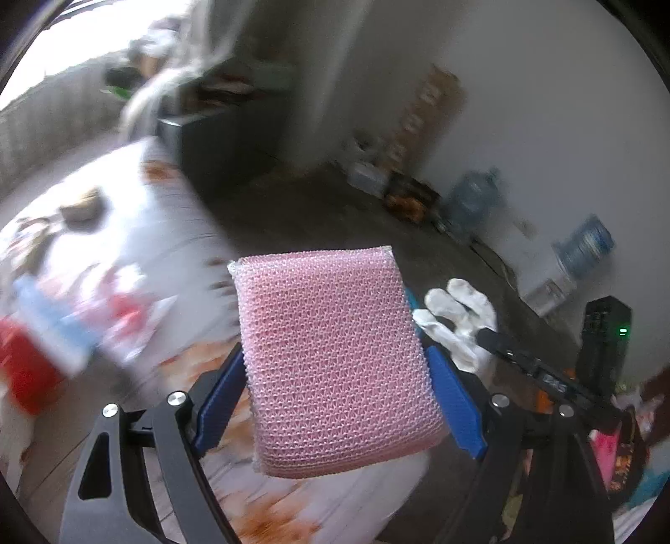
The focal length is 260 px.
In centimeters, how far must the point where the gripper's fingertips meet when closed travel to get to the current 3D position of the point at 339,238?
92.5

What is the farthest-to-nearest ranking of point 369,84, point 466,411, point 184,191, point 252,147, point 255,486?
1. point 369,84
2. point 252,147
3. point 184,191
4. point 255,486
5. point 466,411

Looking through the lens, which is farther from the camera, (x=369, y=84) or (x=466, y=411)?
(x=369, y=84)

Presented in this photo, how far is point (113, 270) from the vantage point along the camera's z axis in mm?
200

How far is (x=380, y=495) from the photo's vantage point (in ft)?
0.57

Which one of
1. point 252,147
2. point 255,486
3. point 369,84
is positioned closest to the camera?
point 255,486

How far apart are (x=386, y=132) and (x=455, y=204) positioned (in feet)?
1.91

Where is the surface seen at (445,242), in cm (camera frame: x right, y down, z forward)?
(60.0, -21.5, 130.7)

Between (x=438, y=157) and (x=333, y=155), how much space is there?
0.63 meters

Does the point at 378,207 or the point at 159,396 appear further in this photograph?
the point at 378,207

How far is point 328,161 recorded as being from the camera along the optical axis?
135.7 cm

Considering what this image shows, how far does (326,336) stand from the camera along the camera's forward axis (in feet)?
0.34

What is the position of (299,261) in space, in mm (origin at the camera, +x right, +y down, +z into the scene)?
(-17, -10, 118)

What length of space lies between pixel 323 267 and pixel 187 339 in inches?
6.26

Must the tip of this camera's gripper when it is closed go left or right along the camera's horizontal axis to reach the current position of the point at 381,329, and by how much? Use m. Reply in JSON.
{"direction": "right", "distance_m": 0.020}

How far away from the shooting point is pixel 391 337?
111mm

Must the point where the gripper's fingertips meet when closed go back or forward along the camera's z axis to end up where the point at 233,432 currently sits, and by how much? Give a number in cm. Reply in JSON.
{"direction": "forward", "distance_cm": 4.0}

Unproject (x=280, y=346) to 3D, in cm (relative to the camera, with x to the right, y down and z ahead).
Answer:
(-2.2, 2.5, 9.9)

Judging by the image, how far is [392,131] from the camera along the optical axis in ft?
4.24

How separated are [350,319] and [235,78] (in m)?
1.04

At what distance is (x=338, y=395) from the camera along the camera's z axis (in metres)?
0.09

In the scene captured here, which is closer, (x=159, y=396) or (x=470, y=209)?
(x=159, y=396)

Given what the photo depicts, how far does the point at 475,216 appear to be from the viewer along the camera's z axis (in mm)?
1250

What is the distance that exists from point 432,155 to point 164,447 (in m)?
1.65

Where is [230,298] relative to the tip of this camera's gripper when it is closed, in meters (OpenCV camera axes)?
(-0.102, -0.019, 0.104)

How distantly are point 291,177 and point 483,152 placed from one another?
1.10 metres

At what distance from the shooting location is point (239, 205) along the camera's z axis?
0.95m
